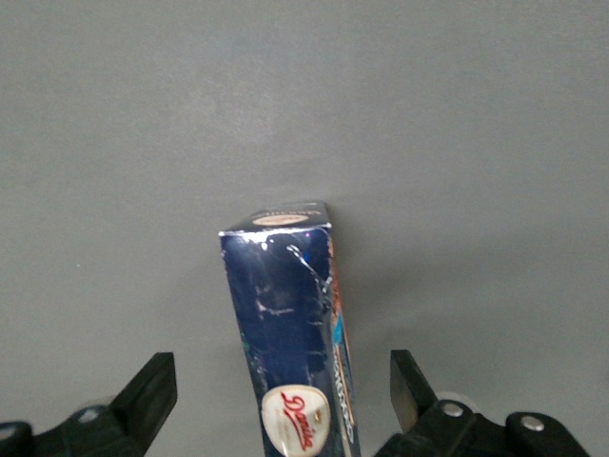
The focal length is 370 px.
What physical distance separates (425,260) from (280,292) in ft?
0.49

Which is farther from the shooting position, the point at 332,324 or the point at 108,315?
the point at 108,315

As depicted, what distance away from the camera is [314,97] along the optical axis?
0.801 ft

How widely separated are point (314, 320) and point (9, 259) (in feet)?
0.86

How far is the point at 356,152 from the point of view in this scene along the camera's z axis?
0.25m

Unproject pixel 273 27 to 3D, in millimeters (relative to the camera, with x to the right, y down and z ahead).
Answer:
(-22, -134, 238)

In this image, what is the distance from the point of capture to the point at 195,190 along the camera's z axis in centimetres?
26.0

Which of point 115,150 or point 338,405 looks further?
point 115,150

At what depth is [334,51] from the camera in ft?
0.79

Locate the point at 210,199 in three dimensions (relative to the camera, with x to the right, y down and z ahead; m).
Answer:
(-0.068, -0.024, 0.260)

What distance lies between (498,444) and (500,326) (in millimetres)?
186

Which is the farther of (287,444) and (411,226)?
(411,226)

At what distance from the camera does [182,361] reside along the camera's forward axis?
0.903ft

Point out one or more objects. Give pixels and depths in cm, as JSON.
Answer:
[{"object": "cookie box", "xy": [291, 333], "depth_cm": 13.8}]

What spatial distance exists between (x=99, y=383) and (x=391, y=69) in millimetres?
315

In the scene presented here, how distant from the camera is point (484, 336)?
26.1 centimetres

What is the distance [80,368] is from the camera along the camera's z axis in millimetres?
284

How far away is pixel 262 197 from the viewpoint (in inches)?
10.10
